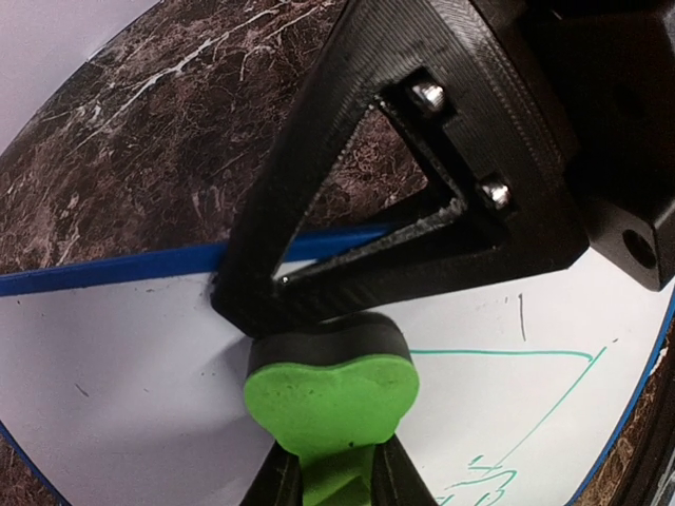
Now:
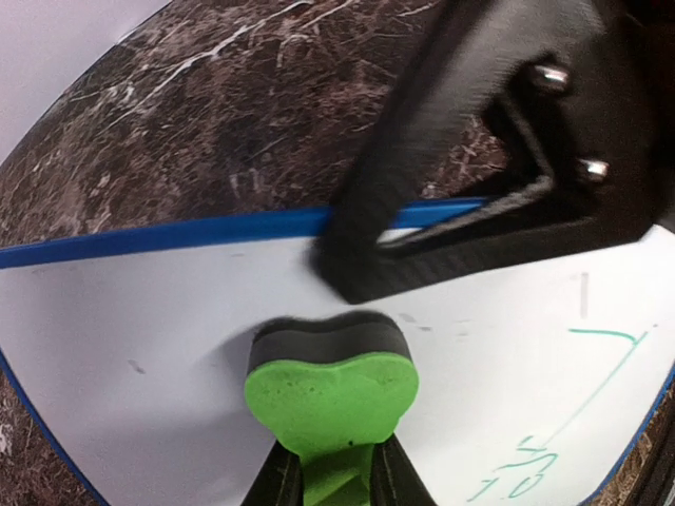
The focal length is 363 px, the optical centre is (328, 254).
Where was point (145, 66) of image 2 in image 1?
[112, 85]
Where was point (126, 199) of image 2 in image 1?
[93, 220]
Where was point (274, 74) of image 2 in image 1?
[236, 88]
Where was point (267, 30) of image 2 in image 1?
[230, 42]
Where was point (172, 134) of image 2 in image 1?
[137, 153]
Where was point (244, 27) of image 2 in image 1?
[208, 41]
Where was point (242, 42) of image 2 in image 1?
[205, 57]
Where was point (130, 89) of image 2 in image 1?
[97, 108]
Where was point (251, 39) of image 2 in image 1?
[214, 53]
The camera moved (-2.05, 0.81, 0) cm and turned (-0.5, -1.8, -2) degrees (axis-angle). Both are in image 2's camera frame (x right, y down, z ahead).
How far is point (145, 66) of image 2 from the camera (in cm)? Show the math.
Same point in image 1: (112, 85)
Lens distortion: too large to triangulate
Depth ~ 32.4 cm
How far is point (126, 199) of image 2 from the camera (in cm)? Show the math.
Same point in image 1: (93, 220)
Lens distortion: too large to triangulate
Depth ~ 27.1 cm
